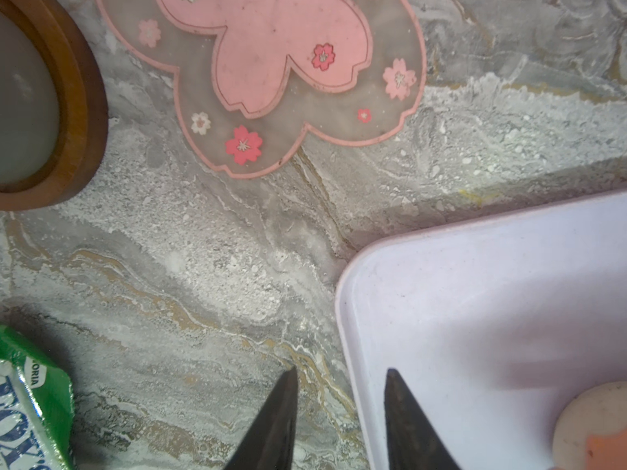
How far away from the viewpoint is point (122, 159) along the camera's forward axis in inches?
6.09

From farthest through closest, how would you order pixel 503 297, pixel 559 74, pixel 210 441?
pixel 210 441 → pixel 503 297 → pixel 559 74

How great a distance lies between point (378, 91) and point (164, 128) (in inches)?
4.26

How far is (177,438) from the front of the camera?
0.203 m

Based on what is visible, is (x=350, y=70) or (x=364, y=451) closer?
(x=350, y=70)

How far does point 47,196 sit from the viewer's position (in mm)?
155

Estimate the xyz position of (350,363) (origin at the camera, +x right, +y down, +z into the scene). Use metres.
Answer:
(0.021, 0.065, 0.149)

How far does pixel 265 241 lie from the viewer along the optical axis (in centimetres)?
15.4

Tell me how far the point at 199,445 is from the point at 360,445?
111mm

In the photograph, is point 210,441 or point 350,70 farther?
point 210,441

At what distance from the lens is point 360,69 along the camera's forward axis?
0.401 ft

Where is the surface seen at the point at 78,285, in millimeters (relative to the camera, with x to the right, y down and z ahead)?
(-139, 28, 181)

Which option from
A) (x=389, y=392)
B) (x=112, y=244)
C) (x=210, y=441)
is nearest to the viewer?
(x=389, y=392)

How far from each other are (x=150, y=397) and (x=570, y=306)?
260 millimetres

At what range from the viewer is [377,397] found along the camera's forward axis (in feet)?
0.547

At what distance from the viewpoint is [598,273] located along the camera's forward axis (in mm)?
127

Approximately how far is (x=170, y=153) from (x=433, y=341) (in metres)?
0.172

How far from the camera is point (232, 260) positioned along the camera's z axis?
161 mm

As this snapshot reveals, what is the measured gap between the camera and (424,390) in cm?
16.1

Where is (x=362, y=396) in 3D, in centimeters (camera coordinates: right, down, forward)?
(3.0, 8.8, 16.0)

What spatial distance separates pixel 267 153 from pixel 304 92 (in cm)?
3.3

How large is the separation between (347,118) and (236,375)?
6.24 inches

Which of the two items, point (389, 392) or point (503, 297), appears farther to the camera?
point (503, 297)
